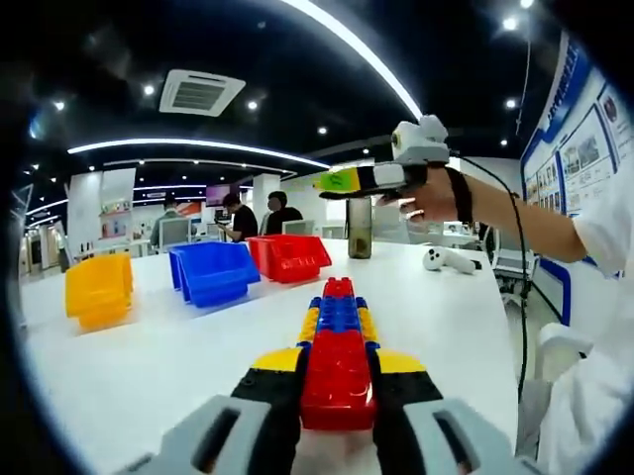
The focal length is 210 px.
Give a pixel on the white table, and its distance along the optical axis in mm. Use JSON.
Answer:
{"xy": [178, 346], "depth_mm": 151}

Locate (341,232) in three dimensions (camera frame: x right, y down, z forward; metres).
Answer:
(0.235, -0.532, 4.662)

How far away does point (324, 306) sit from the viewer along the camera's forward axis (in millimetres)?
163

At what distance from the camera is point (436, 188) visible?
0.778 feet

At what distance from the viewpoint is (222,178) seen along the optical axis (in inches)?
224.16

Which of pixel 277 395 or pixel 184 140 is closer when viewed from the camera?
pixel 277 395

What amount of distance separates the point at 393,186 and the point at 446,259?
1.002 ft

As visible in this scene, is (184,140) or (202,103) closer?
(202,103)

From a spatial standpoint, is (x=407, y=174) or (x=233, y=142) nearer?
(x=407, y=174)

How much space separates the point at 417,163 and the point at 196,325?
1.051ft

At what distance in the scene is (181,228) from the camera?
212.1 centimetres

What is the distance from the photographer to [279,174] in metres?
6.14

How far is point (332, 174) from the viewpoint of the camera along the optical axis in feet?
0.71

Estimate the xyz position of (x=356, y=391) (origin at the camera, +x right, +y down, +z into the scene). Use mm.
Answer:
(11, 57, 74)

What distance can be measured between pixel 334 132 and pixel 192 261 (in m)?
4.39

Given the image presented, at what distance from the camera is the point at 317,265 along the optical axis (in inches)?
15.66

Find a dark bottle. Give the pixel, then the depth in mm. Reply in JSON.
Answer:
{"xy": [359, 228], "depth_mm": 610}

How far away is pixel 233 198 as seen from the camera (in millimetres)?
2441

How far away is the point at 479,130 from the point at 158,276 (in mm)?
4763
